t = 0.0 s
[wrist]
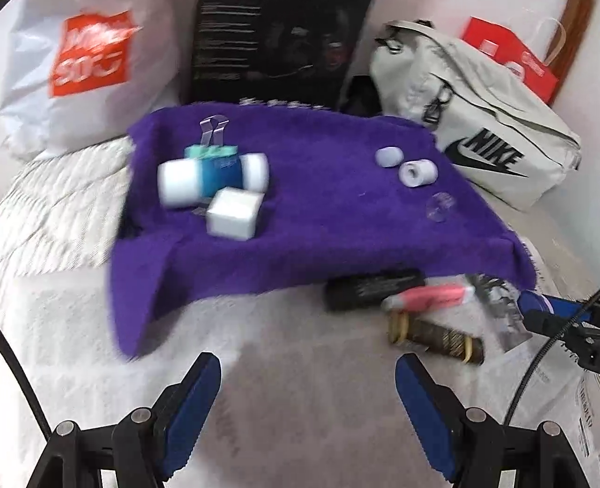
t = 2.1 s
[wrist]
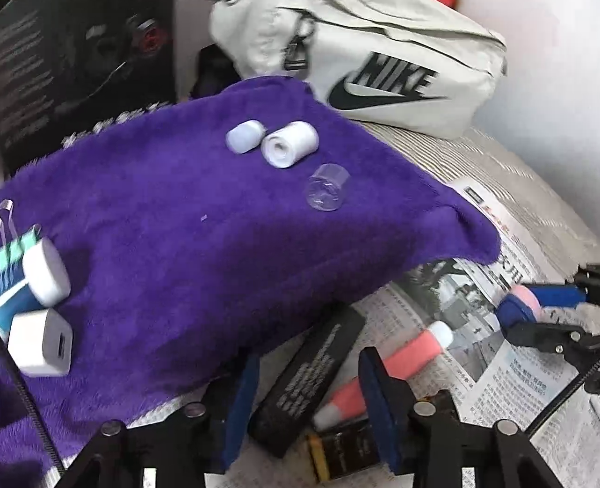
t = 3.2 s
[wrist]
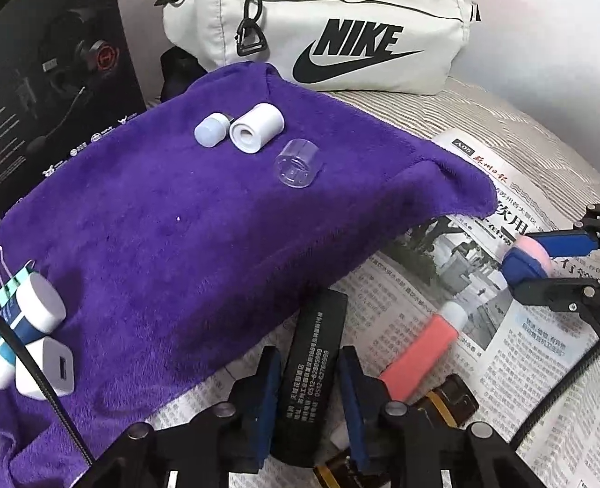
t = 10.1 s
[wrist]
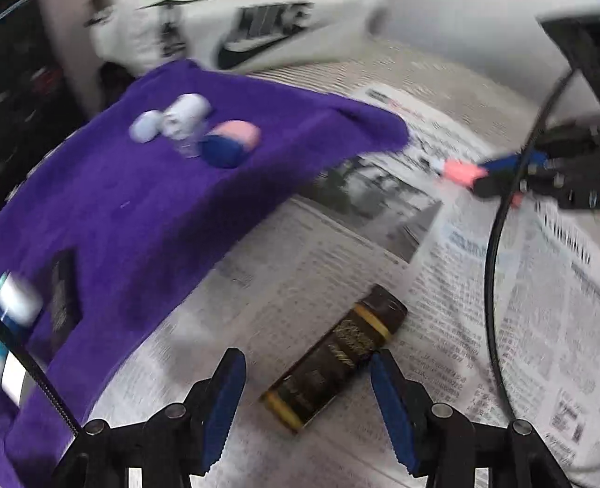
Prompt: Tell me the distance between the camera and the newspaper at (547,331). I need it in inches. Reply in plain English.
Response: The camera is 4.6 inches from the newspaper at (547,331).

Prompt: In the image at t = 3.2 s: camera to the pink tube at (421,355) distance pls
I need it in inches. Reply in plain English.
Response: 4.4 inches from the camera.

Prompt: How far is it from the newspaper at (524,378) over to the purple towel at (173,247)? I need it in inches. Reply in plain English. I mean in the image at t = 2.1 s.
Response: roughly 9.2 inches

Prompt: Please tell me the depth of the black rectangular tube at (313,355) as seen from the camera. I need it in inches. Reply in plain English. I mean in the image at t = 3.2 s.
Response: Estimated at 4.4 inches.

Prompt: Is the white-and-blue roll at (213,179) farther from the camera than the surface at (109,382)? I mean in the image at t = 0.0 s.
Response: Yes.

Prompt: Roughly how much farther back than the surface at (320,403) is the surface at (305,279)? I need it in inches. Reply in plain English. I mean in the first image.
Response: The surface at (305,279) is 1.7 inches farther back.

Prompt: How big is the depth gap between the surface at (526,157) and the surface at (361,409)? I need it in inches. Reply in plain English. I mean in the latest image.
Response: Looks like 1.6 inches.

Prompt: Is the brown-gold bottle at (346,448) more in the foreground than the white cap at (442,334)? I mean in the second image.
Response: Yes.

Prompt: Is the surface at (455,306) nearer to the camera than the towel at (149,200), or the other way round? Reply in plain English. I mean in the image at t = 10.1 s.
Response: The surface at (455,306) is in front.

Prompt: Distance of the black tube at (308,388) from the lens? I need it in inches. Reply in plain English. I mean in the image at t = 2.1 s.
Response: 4.3 inches or so.

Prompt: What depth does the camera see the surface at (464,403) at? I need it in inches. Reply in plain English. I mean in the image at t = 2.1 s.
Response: Depth: 4.6 inches.

